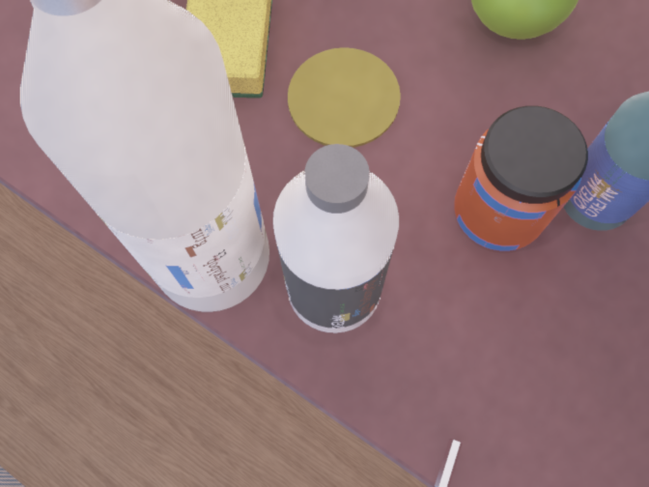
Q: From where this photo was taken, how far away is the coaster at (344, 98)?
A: Approximately 54.7 centimetres.
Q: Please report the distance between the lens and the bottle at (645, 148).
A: Approximately 41.1 centimetres.
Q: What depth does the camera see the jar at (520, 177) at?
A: Approximately 41.9 centimetres.
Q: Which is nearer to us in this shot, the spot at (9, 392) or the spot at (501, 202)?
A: The spot at (501, 202).
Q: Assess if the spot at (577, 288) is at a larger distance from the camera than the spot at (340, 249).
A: Yes.
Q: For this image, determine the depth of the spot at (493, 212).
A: Approximately 45.0 centimetres.
